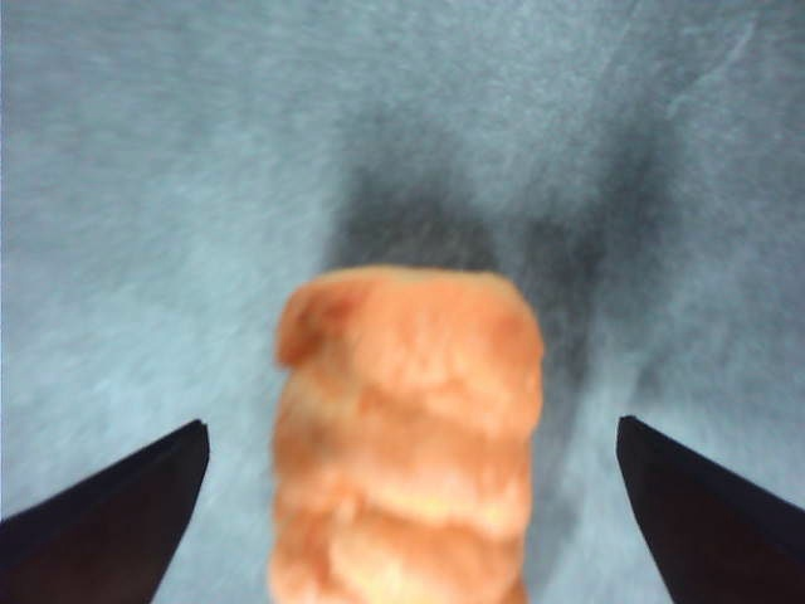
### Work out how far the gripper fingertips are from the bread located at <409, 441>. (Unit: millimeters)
24

